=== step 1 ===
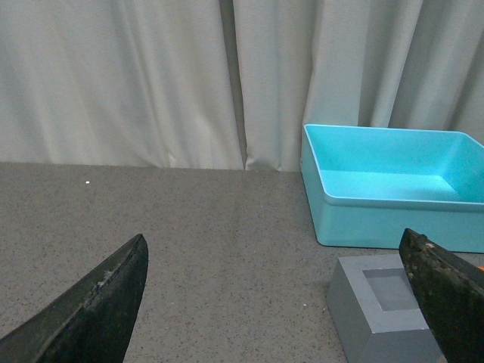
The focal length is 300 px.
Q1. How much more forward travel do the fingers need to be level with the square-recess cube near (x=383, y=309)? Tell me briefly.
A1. 4.9 inches more.

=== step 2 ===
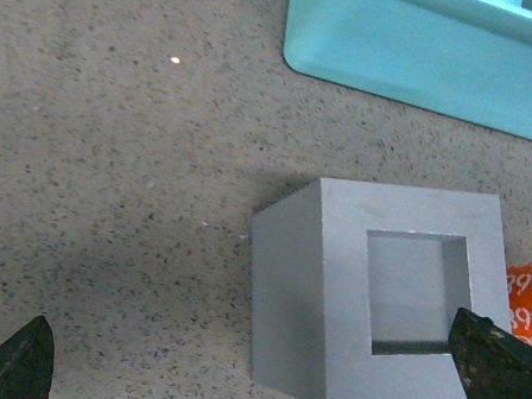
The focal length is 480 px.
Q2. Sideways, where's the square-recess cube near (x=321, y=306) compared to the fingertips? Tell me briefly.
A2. About 1.5 inches right, I think.

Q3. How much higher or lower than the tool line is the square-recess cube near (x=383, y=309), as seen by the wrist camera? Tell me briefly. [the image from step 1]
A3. A correction of 7.8 inches down.

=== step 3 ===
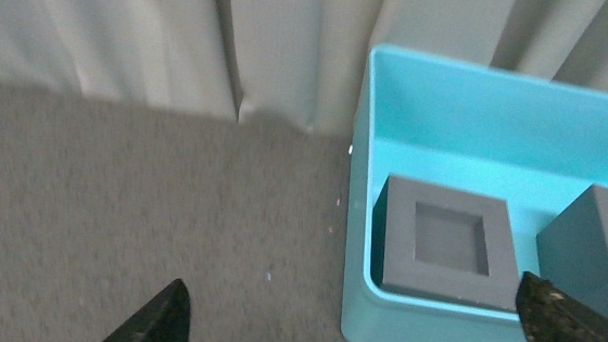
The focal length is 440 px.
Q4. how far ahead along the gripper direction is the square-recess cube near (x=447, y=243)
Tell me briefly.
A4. Roughly 6.8 inches ahead of the tips.

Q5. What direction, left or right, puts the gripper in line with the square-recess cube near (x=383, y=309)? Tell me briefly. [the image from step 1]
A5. Right, no doubt.

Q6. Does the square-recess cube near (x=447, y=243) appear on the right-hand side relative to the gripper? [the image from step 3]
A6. yes

